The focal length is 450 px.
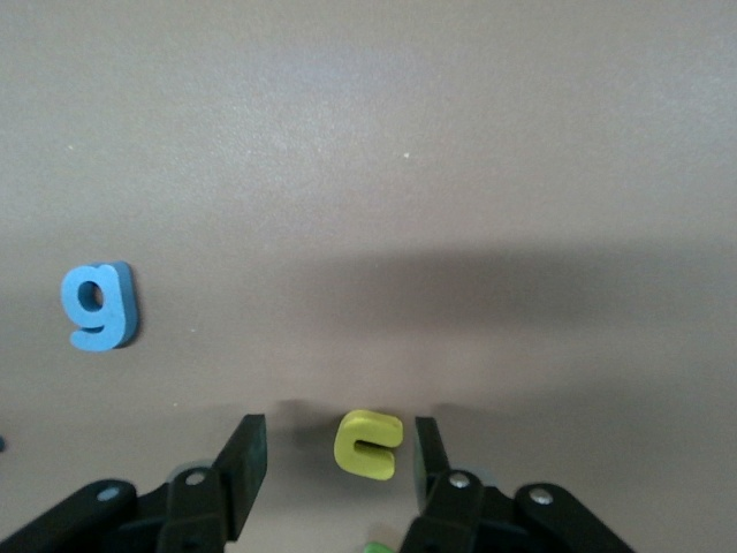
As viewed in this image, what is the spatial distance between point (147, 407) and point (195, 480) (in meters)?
0.078

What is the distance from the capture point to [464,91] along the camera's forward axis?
15.3cm

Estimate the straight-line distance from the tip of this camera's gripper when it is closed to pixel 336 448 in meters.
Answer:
0.006

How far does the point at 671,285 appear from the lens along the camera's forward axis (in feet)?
0.520

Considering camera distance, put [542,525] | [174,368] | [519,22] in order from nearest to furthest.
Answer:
1. [542,525]
2. [519,22]
3. [174,368]

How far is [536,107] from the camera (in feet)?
0.501

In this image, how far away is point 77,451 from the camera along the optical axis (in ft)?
0.598

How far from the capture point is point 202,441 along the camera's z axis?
17.9 cm

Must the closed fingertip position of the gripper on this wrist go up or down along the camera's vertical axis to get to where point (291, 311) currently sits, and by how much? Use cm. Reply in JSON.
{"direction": "up", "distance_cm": 4.7}

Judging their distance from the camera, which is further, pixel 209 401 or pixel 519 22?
pixel 209 401

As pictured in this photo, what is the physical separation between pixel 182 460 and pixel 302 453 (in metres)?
0.050

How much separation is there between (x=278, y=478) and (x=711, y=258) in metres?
0.182

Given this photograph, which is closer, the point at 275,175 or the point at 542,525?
the point at 542,525

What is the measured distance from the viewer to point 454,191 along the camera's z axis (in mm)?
158

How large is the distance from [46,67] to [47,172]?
0.037m

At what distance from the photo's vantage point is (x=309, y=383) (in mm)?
172

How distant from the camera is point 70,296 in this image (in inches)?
6.39

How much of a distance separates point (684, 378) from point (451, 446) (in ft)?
0.294

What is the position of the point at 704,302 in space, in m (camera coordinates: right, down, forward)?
(0.120, 0.009, 0.159)

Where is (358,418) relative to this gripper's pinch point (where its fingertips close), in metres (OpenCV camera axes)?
(0.006, -0.007, 0.002)

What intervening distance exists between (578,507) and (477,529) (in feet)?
0.086

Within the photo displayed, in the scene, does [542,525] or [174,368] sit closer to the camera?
[542,525]

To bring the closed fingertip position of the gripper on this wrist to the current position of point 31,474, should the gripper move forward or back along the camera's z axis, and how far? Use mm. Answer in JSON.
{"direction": "forward", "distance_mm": 22}

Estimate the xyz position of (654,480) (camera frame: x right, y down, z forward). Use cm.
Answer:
(10.9, 7.8, 16.9)

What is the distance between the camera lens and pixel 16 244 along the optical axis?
171mm

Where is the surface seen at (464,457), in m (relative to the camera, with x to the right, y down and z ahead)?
(0.036, 0.070, 0.173)

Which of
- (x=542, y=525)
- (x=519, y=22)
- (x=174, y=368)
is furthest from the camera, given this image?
(x=174, y=368)
